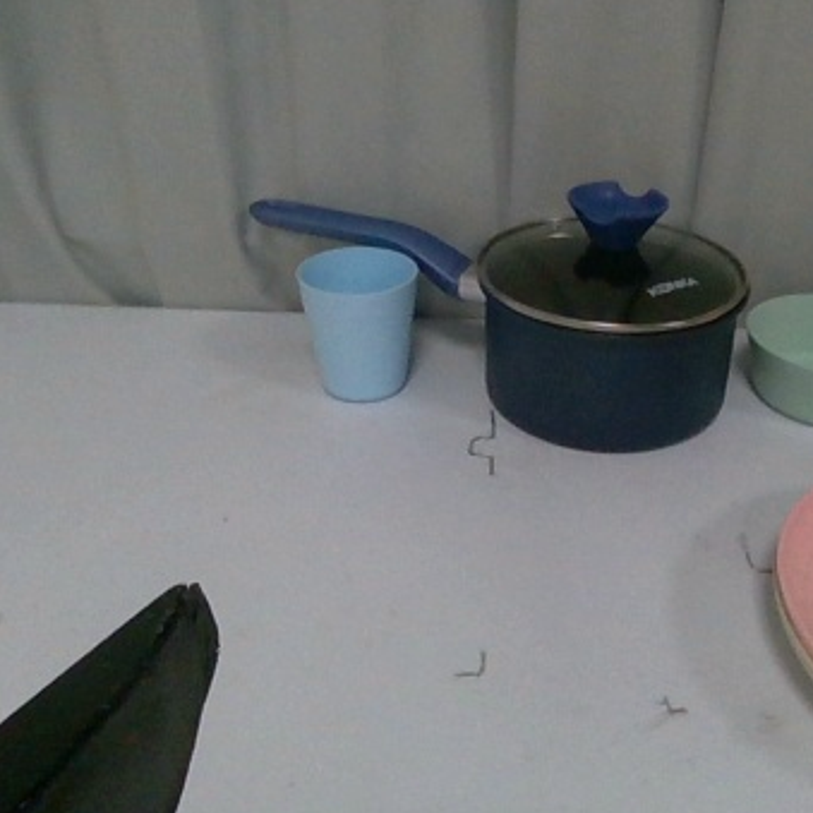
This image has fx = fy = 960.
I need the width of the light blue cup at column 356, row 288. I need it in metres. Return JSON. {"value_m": 0.063}
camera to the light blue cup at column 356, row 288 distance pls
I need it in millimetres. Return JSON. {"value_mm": 640}
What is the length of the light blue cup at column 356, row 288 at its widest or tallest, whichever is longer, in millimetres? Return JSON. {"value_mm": 103}
